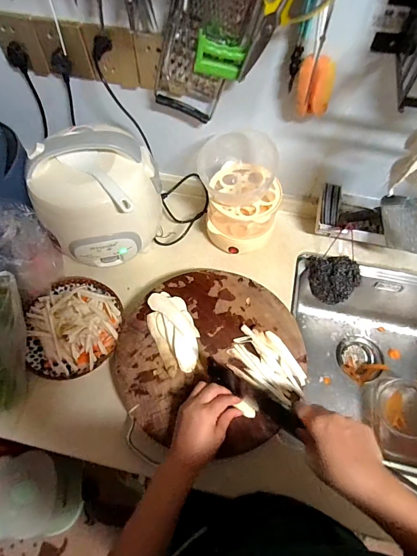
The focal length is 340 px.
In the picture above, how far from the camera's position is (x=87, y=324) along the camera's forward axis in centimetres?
58.8

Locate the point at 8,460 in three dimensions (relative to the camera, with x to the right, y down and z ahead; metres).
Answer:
(-0.647, 0.592, 1.099)

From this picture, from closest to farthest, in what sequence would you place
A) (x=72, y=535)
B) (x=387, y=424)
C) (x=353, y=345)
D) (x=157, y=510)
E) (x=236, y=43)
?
(x=157, y=510), (x=236, y=43), (x=387, y=424), (x=353, y=345), (x=72, y=535)

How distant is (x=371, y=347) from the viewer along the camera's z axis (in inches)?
33.25

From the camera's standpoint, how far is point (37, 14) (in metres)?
0.549

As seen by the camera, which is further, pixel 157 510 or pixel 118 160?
pixel 118 160

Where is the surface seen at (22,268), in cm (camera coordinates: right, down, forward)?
(-31.9, -1.7, 58.3)

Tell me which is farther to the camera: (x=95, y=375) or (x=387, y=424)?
(x=387, y=424)

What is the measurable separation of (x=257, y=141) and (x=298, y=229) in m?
0.211

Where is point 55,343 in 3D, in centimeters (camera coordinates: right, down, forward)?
(-26.7, 11.5, 59.4)

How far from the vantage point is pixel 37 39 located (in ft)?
1.907

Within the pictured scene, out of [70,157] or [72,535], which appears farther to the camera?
[72,535]

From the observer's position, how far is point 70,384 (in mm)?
588

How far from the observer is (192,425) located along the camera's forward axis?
47.7 centimetres

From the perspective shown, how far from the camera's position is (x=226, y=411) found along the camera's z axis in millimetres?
525

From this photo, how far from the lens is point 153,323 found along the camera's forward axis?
0.605 meters

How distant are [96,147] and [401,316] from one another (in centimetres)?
79.1

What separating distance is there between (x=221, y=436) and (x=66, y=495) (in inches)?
36.71

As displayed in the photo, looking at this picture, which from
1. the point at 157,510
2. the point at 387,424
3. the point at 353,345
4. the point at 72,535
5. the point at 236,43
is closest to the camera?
the point at 157,510

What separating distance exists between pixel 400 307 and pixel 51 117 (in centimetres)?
91.2

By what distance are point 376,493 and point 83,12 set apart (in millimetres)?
760

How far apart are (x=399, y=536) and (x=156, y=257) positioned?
1.949ft

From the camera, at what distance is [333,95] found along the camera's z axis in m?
0.556
